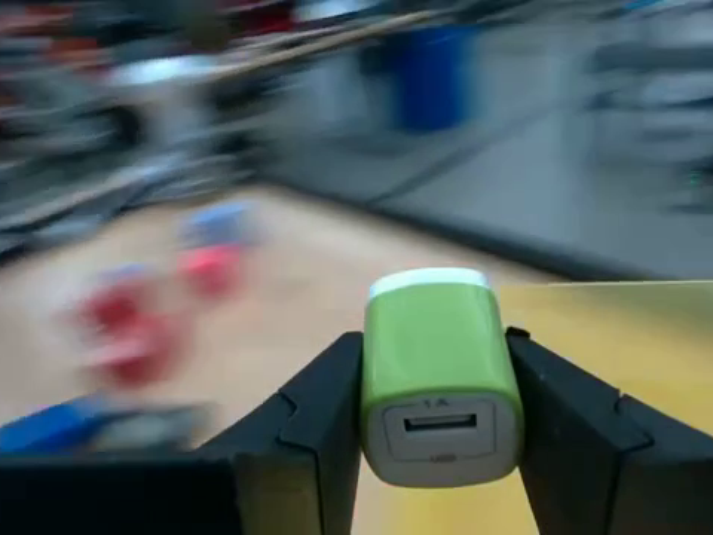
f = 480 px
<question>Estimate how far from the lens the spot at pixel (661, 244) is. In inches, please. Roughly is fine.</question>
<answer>roughly 69 in</answer>
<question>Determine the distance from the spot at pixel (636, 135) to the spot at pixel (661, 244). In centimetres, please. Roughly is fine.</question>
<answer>roughly 106 cm</answer>
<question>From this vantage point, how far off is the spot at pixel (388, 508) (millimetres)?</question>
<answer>roughly 246 mm</answer>
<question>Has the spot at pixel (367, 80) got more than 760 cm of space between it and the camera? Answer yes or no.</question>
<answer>no</answer>
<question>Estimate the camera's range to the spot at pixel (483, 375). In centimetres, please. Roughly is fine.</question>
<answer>roughly 8 cm</answer>
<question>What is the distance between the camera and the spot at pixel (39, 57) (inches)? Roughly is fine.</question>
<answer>roughly 74 in</answer>
